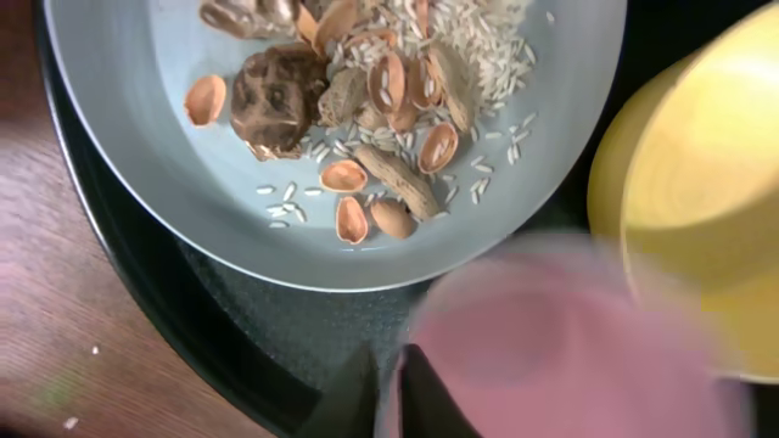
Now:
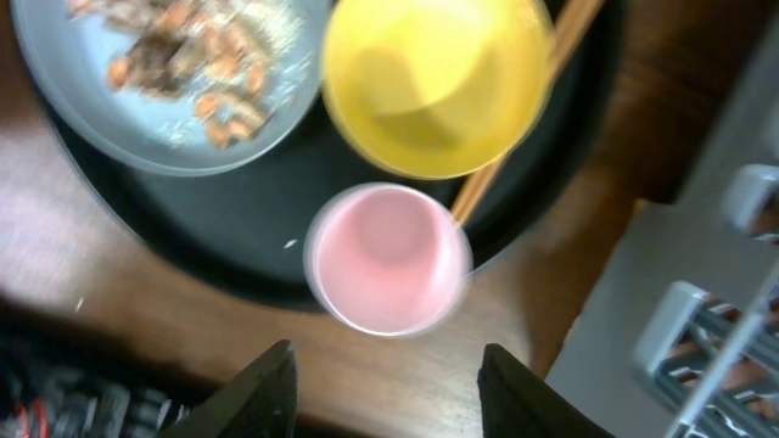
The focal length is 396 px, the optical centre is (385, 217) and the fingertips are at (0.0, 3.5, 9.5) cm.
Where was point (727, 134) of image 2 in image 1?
out of view
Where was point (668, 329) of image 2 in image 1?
out of view
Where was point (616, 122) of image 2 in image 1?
out of view
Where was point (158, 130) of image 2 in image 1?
[253, 196]
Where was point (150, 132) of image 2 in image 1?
[240, 197]
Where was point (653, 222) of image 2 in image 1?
out of view
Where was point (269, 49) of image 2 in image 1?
[474, 98]
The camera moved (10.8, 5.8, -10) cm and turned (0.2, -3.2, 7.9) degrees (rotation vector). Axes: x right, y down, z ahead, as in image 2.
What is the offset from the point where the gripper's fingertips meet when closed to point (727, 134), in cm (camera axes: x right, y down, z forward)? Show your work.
Same point in image 1: out of view, so can't triangulate
Depth ≈ 22.8 cm
Right of the camera ≈ 19.9 cm
Down from the camera ≈ -4.8 cm
Offset = (right, down, depth) - fingertips = (19.9, -4.8, 22.8) - (0.0, 3.5, 9.5) = (19.9, -8.3, 13.3) cm
Between the fingers? no
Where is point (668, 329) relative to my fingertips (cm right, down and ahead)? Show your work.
Same point in image 1: out of view, so can't triangulate
Depth ≈ 21.8 cm
Right of the camera ≈ 15.8 cm
Down from the camera ≈ 6.2 cm
Offset = (right, down, depth) - fingertips = (15.8, 6.2, 21.8) - (0.0, 3.5, 9.5) = (15.8, 2.7, 12.3) cm
Between the fingers? no
